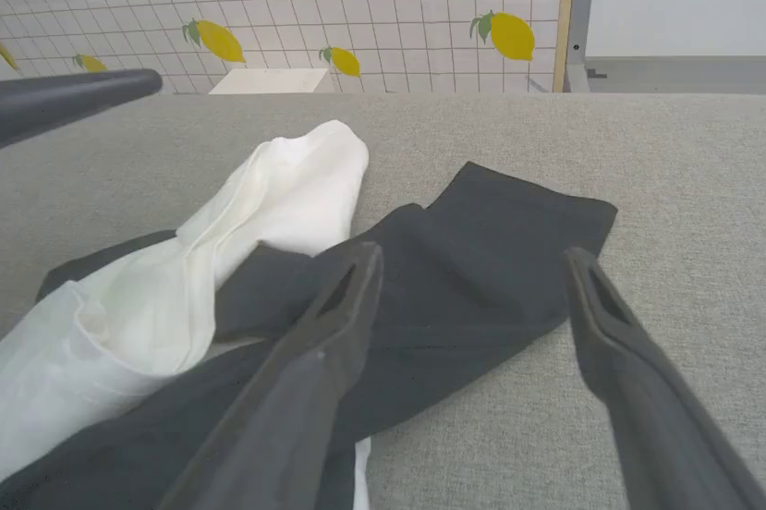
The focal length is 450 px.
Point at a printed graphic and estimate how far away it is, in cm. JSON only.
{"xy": [514, 41], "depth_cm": 78.8}
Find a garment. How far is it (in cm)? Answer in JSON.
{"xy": [473, 302], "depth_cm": 22.4}
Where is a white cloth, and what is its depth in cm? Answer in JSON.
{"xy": [115, 332], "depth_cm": 18.8}
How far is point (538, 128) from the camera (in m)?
0.339
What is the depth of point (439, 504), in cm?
17.0
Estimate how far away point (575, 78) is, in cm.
92.9
